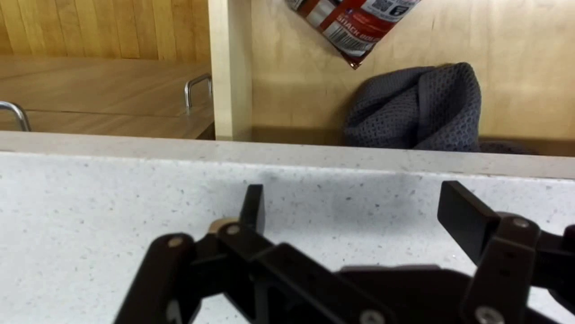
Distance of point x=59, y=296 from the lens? about 224 millimeters
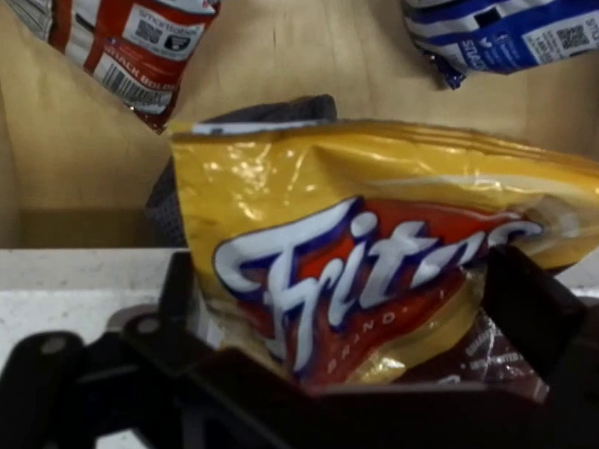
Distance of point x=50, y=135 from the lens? about 308 millimeters
